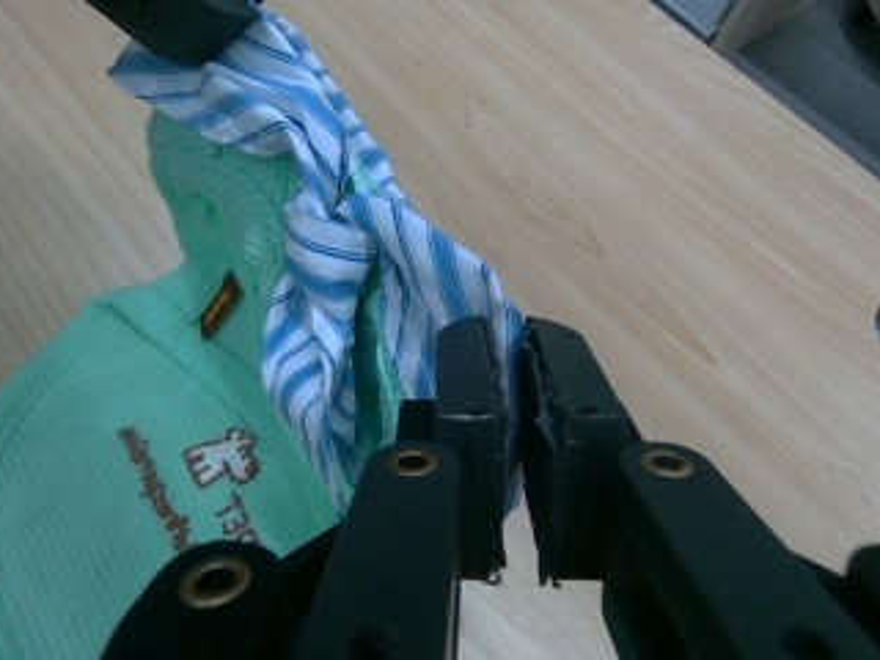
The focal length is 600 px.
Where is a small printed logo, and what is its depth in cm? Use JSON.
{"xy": [221, 457], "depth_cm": 21.3}
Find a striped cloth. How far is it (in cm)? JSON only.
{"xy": [262, 100], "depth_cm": 10.6}
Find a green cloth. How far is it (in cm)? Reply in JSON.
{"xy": [127, 460], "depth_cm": 20.8}
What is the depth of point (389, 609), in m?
0.049
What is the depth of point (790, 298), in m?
0.294
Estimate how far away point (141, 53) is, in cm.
13.0
